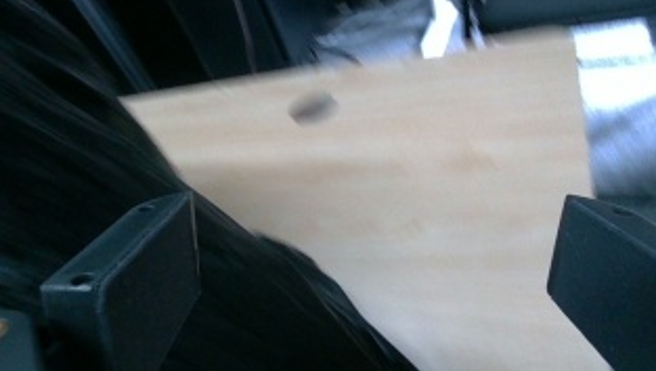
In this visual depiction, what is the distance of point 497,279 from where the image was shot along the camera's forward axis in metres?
0.266

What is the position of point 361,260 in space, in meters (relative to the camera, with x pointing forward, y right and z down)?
(0.312, 0.023, 0.052)

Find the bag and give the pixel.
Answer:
(11, 158)

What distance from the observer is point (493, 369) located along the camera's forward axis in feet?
0.750

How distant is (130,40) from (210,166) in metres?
1.355

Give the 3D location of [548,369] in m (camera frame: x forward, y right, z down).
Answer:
(0.220, 0.108, 0.091)

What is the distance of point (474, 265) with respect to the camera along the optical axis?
278mm

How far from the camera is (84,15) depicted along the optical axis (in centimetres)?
147.1

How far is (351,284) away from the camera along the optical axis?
0.985 feet

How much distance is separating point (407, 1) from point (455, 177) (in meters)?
1.972

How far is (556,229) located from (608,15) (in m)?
0.679

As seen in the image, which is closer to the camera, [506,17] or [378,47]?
[506,17]

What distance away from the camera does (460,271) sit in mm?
278

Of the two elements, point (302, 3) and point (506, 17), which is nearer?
point (506, 17)

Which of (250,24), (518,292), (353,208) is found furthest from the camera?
(250,24)

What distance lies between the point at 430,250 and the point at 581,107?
0.170 m

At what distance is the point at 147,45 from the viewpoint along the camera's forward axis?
5.282 ft

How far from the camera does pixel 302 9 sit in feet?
6.270
